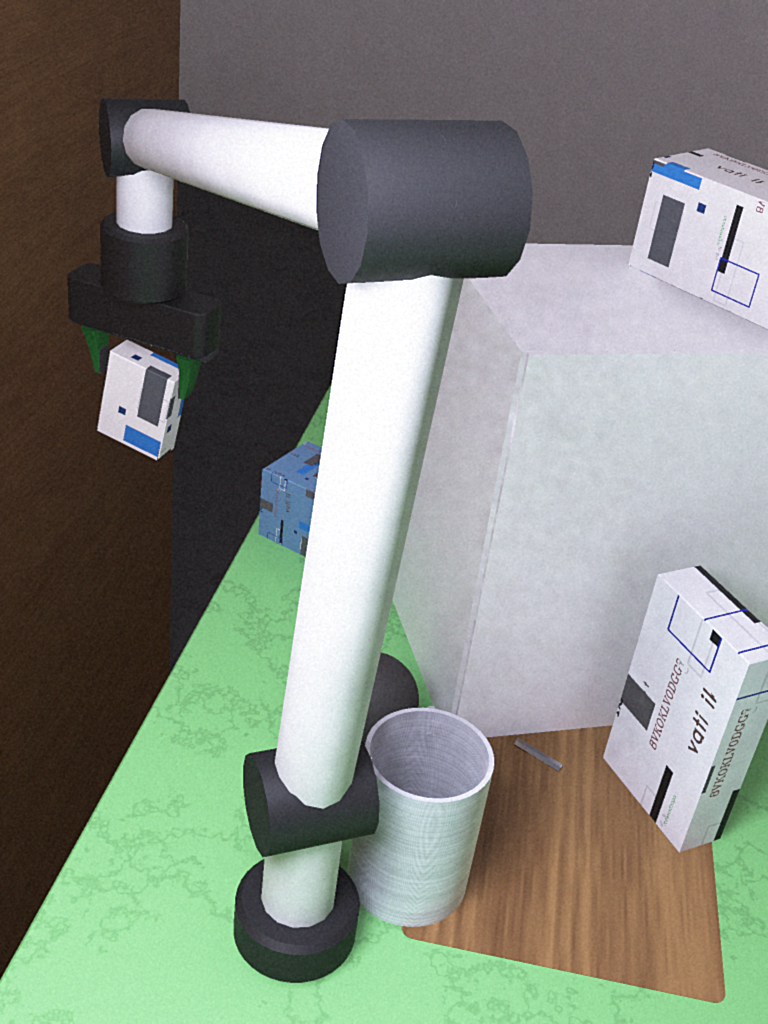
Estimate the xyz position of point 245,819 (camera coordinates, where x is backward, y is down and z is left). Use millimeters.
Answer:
(-820, 212, 95)

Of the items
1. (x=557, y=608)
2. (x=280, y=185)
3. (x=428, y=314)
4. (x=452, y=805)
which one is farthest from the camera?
(x=557, y=608)

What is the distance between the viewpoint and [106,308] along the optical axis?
3.314 feet

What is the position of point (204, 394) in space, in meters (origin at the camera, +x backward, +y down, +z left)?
(-3.057, -0.302, 0.461)

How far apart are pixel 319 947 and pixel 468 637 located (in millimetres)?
245

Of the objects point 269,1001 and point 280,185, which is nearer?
point 280,185

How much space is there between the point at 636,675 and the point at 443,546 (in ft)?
0.56

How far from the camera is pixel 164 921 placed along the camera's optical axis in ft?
2.44

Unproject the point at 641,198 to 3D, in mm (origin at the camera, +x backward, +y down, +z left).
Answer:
(-3321, -874, -718)

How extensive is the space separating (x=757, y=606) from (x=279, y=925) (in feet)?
1.42

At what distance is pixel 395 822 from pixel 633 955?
0.616ft

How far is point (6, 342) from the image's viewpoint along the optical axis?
47.97 inches

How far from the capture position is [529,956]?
0.75 meters

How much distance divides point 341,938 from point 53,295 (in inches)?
33.18

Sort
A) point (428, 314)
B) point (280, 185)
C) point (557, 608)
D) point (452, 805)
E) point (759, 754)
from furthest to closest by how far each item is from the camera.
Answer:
point (759, 754) → point (557, 608) → point (452, 805) → point (280, 185) → point (428, 314)

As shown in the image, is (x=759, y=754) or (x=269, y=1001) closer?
(x=269, y=1001)

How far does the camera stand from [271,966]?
27.93 inches

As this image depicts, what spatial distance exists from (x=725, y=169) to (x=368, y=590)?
1.506ft

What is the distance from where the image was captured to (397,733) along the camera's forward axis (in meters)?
0.77

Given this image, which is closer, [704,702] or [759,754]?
[704,702]

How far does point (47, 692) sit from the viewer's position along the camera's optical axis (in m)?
1.54

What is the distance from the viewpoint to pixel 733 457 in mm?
812

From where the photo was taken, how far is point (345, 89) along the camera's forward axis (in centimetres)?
382.7
